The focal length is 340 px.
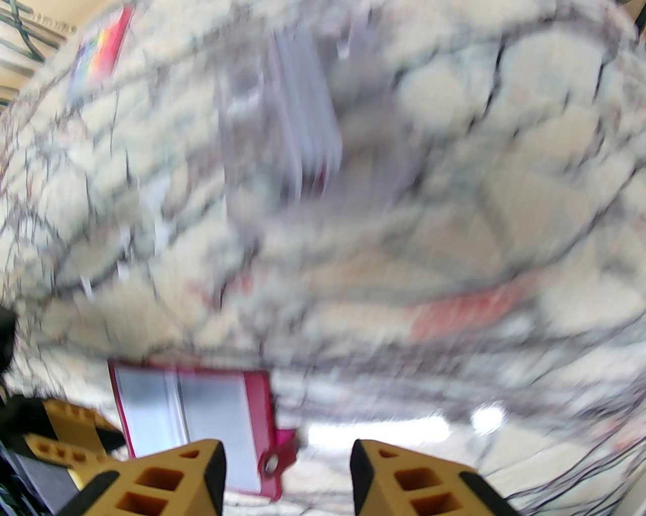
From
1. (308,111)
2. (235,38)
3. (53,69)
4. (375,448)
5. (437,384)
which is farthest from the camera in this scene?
(53,69)

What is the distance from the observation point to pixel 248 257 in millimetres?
223

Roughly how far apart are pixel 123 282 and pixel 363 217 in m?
0.203

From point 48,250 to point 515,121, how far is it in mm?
461

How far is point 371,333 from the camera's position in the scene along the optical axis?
193 millimetres

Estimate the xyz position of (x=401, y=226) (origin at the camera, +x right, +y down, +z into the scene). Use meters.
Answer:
(0.064, -0.020, 0.190)

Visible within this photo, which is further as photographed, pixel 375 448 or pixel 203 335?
pixel 203 335

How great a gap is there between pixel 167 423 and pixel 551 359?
0.278 meters

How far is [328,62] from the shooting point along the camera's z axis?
0.691ft

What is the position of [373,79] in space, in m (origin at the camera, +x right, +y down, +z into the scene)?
(0.055, -0.122, 0.199)

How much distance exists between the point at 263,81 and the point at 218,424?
0.831ft

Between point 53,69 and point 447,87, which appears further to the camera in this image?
point 53,69

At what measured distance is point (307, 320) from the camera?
0.207 metres

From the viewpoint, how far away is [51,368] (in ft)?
1.026

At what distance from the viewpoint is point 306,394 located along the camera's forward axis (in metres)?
0.204

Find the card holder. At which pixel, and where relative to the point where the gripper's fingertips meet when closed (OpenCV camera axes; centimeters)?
(191,417), offset (-7.7, 6.8, 13.5)

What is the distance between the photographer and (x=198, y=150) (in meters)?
0.244

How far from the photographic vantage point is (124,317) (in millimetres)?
263
